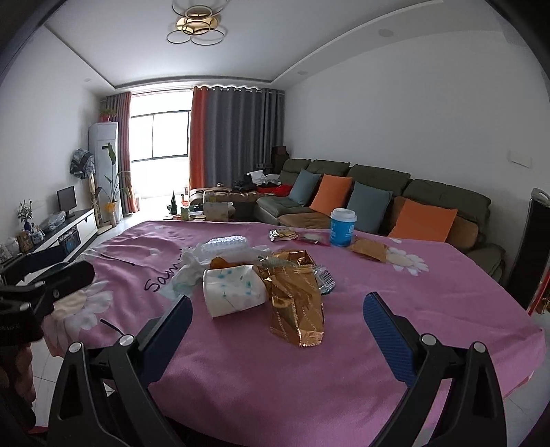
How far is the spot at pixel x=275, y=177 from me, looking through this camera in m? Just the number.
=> 3.25
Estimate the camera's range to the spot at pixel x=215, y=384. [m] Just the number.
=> 0.15
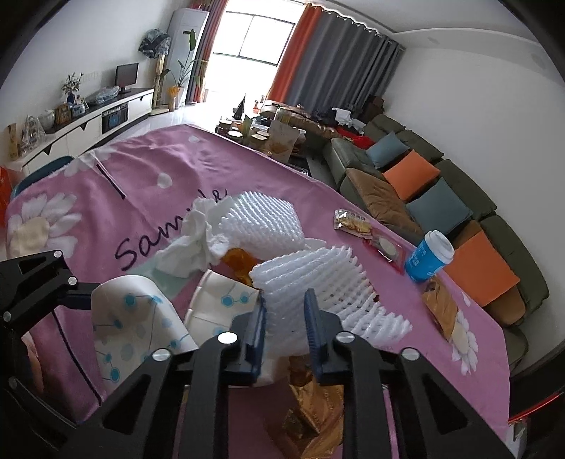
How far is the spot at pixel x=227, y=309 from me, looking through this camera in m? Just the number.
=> 0.15
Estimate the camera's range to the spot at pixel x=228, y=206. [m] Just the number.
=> 0.22
